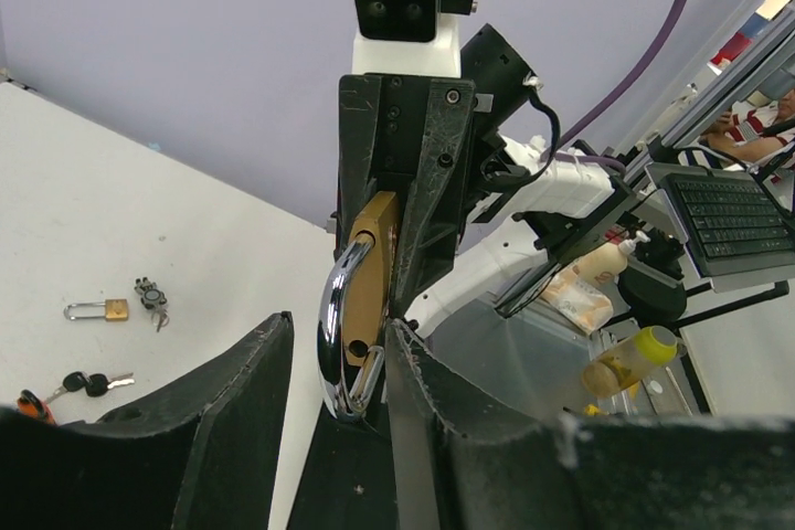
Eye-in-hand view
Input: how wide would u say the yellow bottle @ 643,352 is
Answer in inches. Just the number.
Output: 2.8
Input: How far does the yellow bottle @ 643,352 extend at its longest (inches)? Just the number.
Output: 7.3
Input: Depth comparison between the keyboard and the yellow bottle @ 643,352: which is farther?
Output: yellow bottle
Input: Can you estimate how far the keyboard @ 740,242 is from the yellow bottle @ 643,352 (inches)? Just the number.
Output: 9.5
